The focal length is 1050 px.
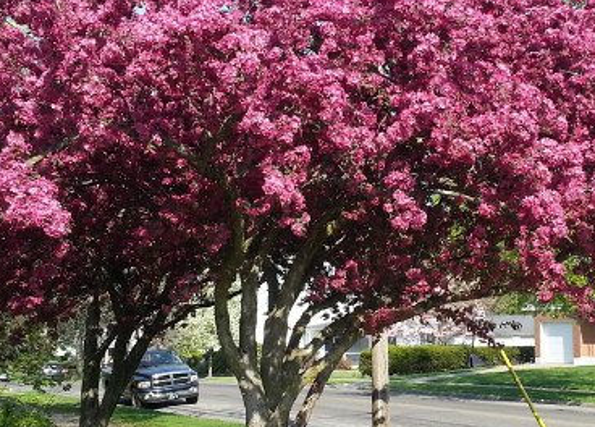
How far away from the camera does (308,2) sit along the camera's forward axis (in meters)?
8.60

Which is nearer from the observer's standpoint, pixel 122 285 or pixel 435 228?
pixel 435 228

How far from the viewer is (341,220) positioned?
416 inches

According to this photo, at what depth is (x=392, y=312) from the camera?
33.1 feet

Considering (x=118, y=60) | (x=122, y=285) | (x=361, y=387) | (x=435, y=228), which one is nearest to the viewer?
(x=118, y=60)

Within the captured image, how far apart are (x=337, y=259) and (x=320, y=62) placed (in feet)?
10.8

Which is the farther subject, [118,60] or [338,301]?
[338,301]

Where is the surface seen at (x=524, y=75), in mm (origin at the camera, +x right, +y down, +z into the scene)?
(1989, -1210, 9097)

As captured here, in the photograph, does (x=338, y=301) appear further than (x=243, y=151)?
Yes

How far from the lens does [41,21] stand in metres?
8.92

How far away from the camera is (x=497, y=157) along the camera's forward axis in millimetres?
8489

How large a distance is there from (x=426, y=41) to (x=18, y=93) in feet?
11.6

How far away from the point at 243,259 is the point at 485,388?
30288 millimetres

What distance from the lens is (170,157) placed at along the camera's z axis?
944cm

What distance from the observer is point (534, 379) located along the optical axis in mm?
42242

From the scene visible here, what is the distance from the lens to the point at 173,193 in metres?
10.6

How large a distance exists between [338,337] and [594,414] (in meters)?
19.0

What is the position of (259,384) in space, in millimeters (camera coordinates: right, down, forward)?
(-362, 1647, 10341)

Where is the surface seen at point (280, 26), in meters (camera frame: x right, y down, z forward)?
(-0.14, -1.51, 8.48)

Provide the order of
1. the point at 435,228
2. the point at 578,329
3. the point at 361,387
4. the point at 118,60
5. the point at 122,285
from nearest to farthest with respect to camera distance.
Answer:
the point at 118,60, the point at 435,228, the point at 122,285, the point at 361,387, the point at 578,329

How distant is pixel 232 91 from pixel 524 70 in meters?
2.73

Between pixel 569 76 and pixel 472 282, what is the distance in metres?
2.32

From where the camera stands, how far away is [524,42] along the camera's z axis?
363 inches
